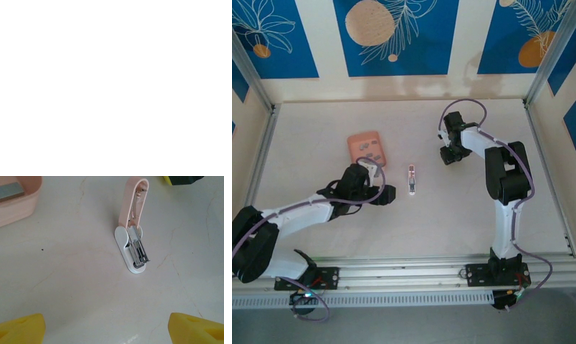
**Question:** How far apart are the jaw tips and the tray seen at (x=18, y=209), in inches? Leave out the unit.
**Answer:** 4.8

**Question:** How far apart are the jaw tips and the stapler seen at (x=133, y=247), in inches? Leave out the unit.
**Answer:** 4.5

